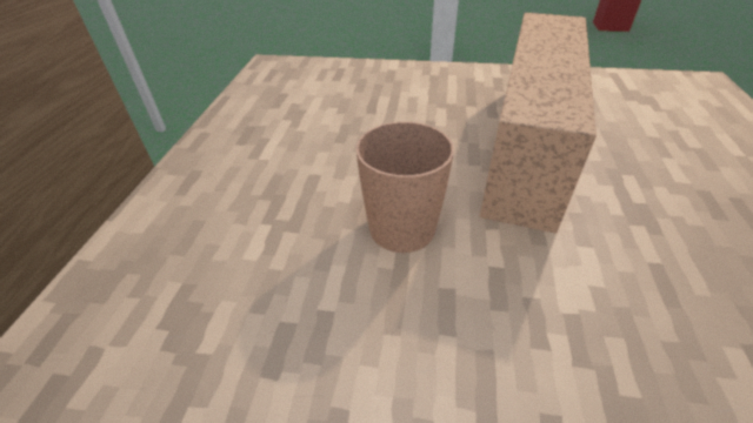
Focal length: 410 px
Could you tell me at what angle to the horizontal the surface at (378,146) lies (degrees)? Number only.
87
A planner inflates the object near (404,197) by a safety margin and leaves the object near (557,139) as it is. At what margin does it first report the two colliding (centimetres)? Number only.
3.1
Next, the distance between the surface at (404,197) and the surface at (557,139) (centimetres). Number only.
10.7
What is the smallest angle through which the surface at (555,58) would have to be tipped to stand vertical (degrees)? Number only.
90
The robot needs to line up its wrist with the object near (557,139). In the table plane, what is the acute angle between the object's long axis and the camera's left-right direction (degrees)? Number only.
71
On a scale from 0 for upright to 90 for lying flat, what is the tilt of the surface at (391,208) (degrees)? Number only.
5
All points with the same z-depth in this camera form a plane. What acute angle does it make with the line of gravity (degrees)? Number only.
43
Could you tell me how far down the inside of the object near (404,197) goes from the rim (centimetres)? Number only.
7.3
